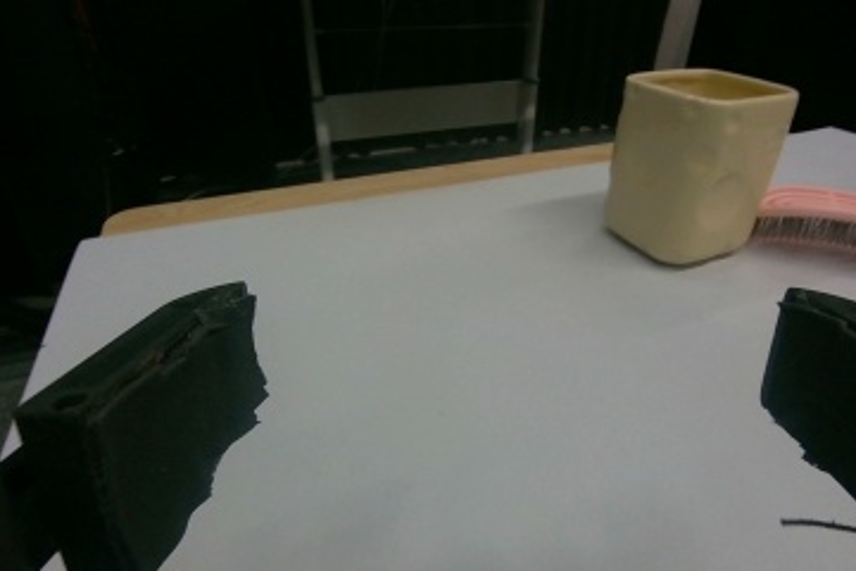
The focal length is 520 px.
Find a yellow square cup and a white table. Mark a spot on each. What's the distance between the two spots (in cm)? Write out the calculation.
Yellow square cup: at (693, 167), depth ≈ 30.6 cm
White table: at (433, 296), depth ≈ 31.7 cm
Gap across the image ≈ 17.3 cm
Depth gap = 31.7 - 30.6 = 1.1 cm
Total distance = √(gap across the image² + depth gap²) = √(17.3² + 1.1²) = 17.3 cm
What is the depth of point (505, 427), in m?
0.233
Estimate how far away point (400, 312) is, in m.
0.303
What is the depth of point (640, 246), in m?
0.356
